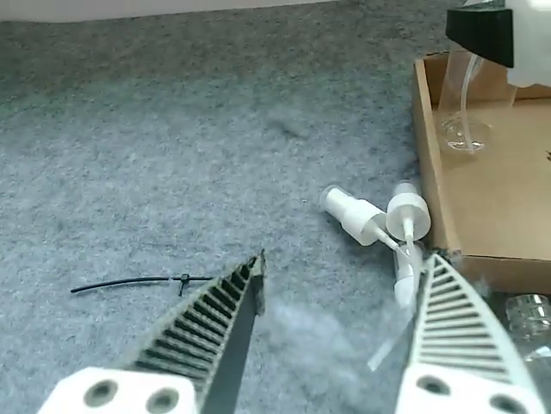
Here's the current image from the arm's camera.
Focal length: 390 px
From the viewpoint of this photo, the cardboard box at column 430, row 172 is 8.7 inches away.
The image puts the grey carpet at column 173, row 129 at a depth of 12.9 inches.
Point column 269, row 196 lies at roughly 10.7 inches from the camera.
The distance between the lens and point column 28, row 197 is 12.2 inches.
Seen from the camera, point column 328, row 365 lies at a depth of 7.9 inches.
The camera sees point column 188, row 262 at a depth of 9.9 inches.
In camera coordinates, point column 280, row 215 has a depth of 10.3 inches.
